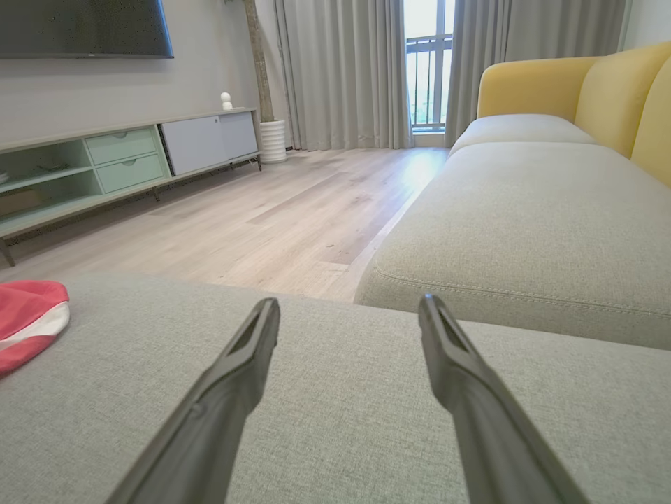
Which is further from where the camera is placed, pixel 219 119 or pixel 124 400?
pixel 219 119

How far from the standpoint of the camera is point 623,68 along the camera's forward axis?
1320mm

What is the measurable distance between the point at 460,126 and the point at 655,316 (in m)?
3.239

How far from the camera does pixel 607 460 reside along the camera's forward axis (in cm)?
17.2

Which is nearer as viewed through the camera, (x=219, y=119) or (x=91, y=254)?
(x=91, y=254)

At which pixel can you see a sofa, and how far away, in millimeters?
[560, 211], 563 millimeters

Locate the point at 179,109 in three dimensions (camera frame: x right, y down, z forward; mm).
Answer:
(-1167, -1060, 2676)

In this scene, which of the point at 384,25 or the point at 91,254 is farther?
the point at 384,25

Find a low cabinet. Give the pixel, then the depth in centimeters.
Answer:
(72, 168), 184.7 centimeters

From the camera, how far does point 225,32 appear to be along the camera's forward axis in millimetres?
2999

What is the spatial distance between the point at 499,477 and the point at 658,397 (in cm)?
25.3

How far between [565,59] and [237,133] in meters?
2.258

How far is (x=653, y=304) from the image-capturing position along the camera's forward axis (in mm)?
367

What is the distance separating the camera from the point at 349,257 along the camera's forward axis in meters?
1.327

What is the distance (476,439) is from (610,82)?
1.946 m

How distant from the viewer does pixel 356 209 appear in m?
1.865

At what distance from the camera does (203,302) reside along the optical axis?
1.310ft

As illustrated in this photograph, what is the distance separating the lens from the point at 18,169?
176.1 centimetres

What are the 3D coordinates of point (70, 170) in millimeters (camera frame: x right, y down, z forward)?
(-1328, -407, 1762)
